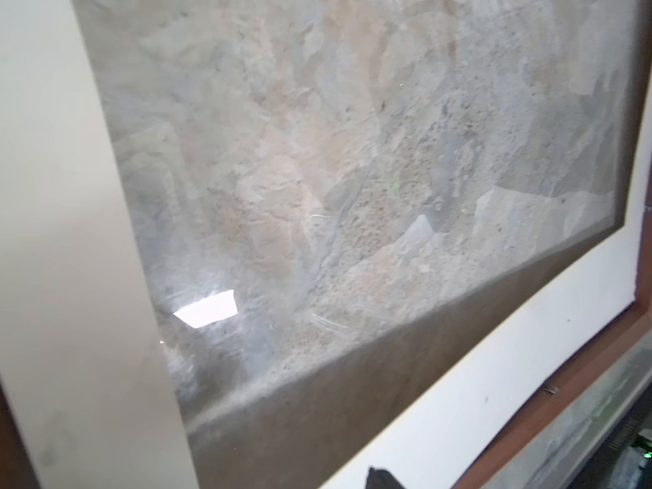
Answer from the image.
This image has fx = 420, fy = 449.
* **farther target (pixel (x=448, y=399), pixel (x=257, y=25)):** pixel (x=448, y=399)
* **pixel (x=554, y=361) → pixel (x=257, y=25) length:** 0.232 m
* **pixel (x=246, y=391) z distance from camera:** 0.118 m
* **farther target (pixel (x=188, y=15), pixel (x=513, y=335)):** pixel (x=513, y=335)
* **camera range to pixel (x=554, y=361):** 0.254 m
